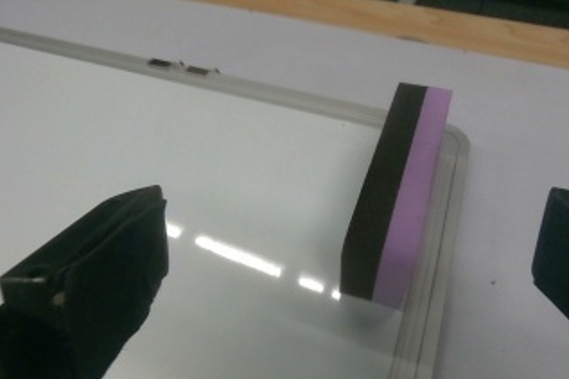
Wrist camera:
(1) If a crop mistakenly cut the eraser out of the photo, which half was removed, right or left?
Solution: right
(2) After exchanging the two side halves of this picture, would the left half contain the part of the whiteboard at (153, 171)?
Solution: no
